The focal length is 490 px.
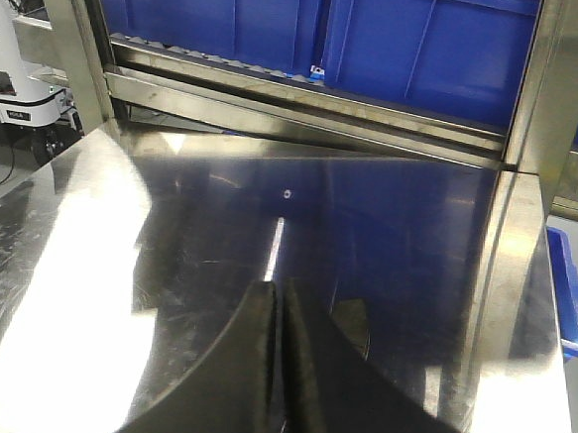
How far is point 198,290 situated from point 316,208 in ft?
0.560

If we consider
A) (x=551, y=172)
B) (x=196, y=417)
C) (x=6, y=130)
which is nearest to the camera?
(x=196, y=417)

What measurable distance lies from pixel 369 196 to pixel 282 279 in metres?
0.167

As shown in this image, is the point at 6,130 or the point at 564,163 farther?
the point at 6,130

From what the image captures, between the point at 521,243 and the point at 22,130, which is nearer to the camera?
the point at 521,243

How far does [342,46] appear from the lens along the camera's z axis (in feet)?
2.229

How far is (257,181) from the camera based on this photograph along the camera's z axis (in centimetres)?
60.7

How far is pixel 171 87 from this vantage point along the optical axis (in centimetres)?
70.3

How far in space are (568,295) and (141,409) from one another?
2.855 ft

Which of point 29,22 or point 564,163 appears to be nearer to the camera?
point 564,163

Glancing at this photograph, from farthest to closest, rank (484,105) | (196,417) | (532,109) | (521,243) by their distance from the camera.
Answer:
(484,105), (532,109), (521,243), (196,417)

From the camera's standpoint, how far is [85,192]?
0.594 metres

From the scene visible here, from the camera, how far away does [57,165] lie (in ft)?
2.117

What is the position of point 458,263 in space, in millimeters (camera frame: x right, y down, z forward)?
(165, 45, 487)

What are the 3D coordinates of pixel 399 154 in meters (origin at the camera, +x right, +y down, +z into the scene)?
(0.146, -0.083, 0.656)

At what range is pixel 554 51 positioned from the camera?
1.680 ft

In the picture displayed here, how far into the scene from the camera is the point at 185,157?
0.656 meters

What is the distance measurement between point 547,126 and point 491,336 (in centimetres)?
27.6

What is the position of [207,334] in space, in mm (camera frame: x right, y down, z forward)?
(-69, 101, 426)

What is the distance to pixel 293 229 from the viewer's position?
0.534 m

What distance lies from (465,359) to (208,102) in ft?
1.559

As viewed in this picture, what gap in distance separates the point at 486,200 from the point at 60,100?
65.24 inches

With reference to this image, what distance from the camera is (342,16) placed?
0.653m
